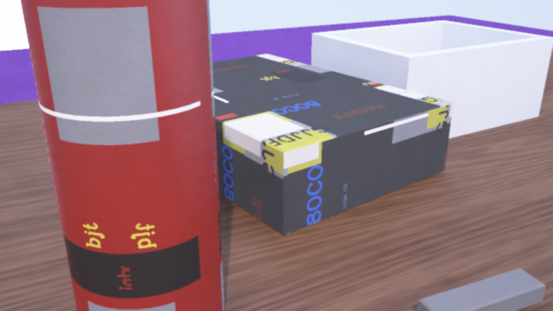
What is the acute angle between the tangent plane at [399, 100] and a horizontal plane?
0°
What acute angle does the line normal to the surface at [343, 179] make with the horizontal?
0°
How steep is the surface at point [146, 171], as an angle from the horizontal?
90°
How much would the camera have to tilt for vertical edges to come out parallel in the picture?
22°
